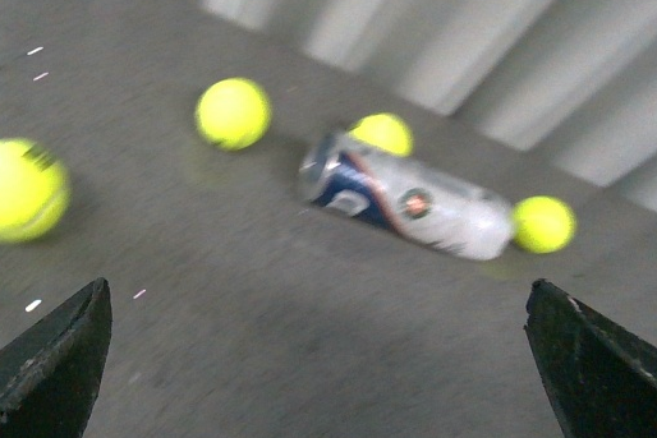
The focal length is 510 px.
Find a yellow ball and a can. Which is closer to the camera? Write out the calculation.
Yellow ball: at (10, 184), depth ≈ 30.7 cm
Can: at (460, 219), depth ≈ 48.6 cm
Depths: 30.7 < 48.6
Closer: yellow ball
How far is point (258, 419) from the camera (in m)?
0.343
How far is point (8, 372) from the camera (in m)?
0.072
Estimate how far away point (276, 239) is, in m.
0.451
